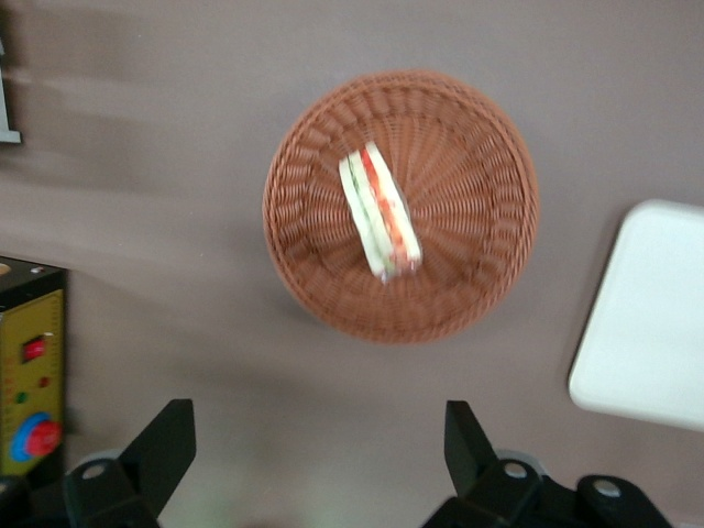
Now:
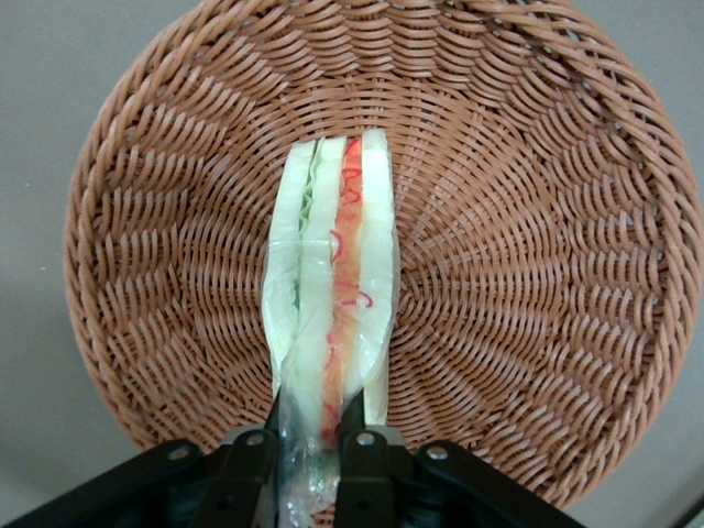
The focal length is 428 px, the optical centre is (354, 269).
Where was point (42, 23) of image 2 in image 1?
[216, 153]
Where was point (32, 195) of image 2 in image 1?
[229, 231]
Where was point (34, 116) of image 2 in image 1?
[221, 195]
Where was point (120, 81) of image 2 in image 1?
[271, 163]
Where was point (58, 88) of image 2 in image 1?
[229, 178]
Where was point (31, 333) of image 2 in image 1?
[245, 300]
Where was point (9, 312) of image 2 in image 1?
[232, 293]
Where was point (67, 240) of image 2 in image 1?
[267, 235]
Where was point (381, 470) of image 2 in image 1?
on the gripper
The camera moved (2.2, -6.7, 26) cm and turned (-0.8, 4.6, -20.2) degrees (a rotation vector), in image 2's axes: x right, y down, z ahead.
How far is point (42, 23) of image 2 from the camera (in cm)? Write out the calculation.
Same point in image 1: (216, 153)
Lens distortion: small
Corrected for the turn = (216, 153) rotated by (0.8, -4.6, 20.2) degrees = (229, 96)
Disparity in x = 229 - 42 = 187 px
Pixels from centre = 229 - 354 = -125 px
Depth = (focal length * move right - pixels from centre * move ahead) / disparity = (428 * 2.2 - (-125) * 26) / 187 = (941.6 - (-3250)) / 187 = 4191.6 / 187 = 22.4 cm
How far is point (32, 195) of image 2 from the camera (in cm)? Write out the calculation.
Same point in image 1: (229, 231)
Lens distortion: small
Corrected for the turn = (229, 231) rotated by (0.8, -4.6, 20.2) degrees = (214, 176)
Disparity in x = 214 - 32 = 182 px
Pixels from centre = 214 - 354 = -140 px
Depth = (focal length * move right - pixels from centre * move ahead) / disparity = (428 * 2.2 - (-140) * 26) / 182 = (941.6 - (-3640)) / 182 = 4581.6 / 182 = 25.2 cm
